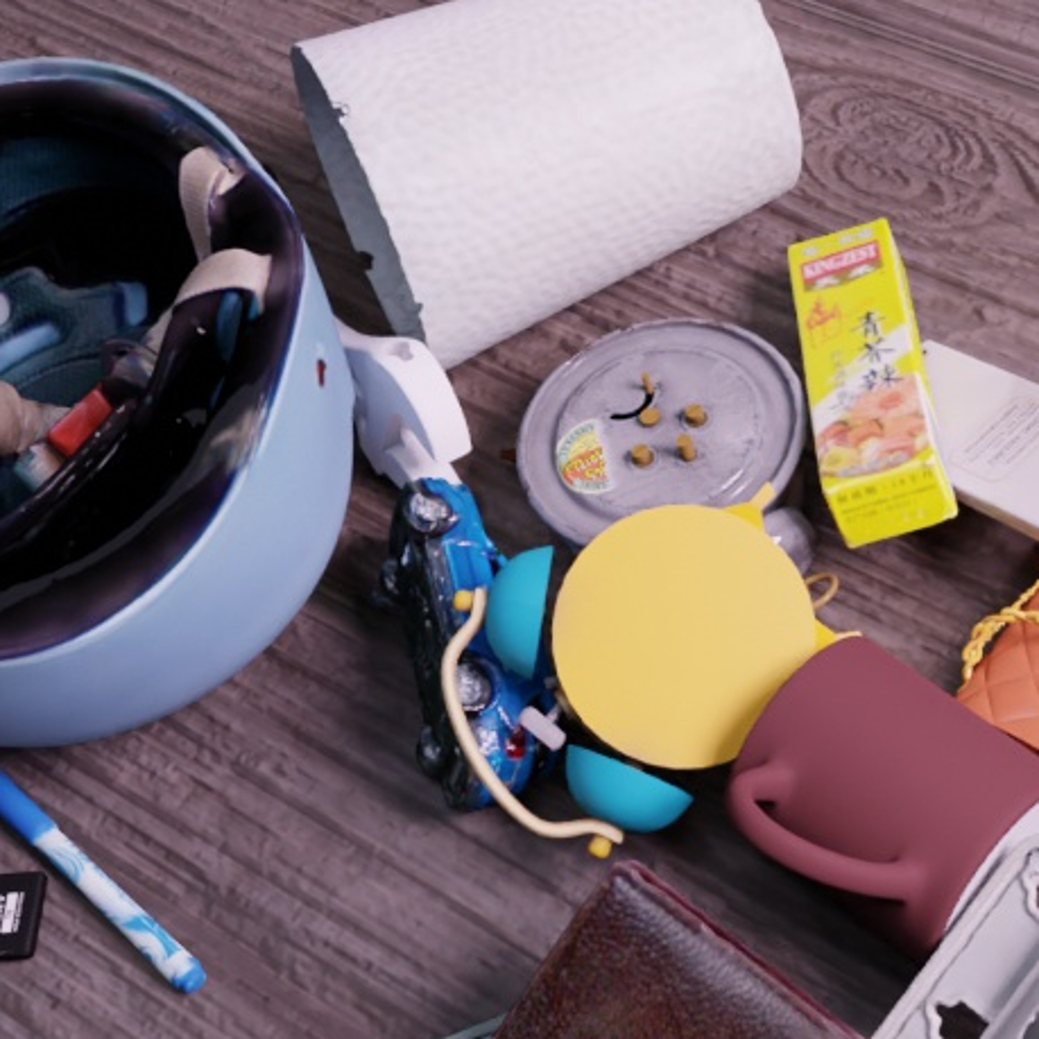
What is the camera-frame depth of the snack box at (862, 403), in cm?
74.1
